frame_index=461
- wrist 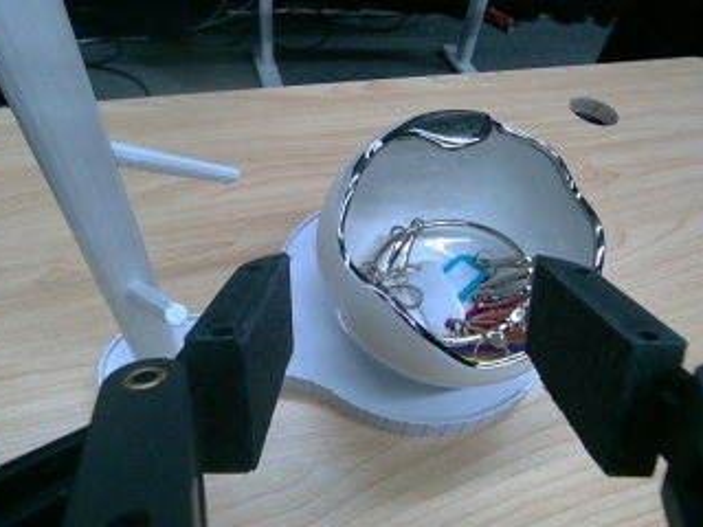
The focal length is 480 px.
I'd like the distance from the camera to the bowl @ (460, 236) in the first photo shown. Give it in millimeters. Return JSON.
{"value_mm": 283}

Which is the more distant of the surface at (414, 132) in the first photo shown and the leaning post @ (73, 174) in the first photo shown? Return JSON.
{"value": "surface at (414, 132) in the first photo shown"}

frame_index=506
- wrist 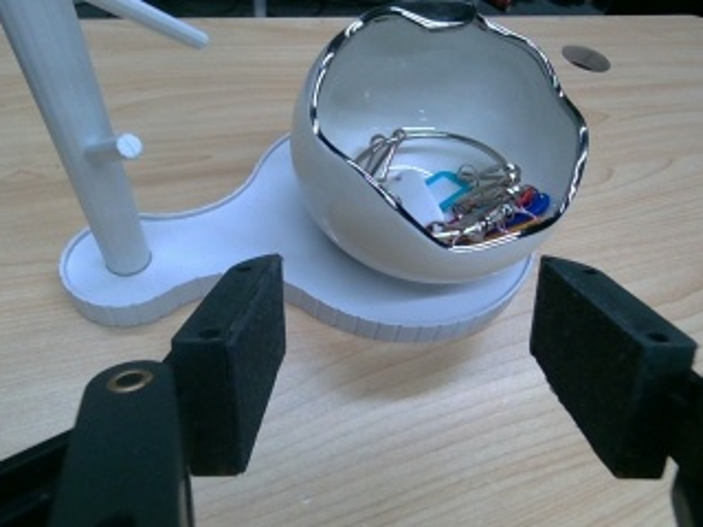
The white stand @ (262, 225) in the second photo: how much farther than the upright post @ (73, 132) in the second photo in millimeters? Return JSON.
{"value_mm": 91}

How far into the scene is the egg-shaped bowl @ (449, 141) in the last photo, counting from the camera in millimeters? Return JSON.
{"value_mm": 273}

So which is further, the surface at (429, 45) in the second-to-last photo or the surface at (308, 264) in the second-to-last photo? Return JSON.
{"value": "surface at (429, 45) in the second-to-last photo"}

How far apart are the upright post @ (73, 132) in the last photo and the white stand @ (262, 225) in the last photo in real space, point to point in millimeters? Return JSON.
{"value_mm": 105}

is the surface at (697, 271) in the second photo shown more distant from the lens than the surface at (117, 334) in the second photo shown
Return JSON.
{"value": true}

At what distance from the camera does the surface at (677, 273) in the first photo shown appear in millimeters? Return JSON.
{"value_mm": 336}

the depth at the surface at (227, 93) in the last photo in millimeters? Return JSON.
{"value_mm": 342}

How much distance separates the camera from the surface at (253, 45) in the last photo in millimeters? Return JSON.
{"value_mm": 385}

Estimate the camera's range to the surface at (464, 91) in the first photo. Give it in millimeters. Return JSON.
{"value_mm": 461}

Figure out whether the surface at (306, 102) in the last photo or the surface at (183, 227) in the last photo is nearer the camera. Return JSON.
{"value": "surface at (306, 102) in the last photo"}

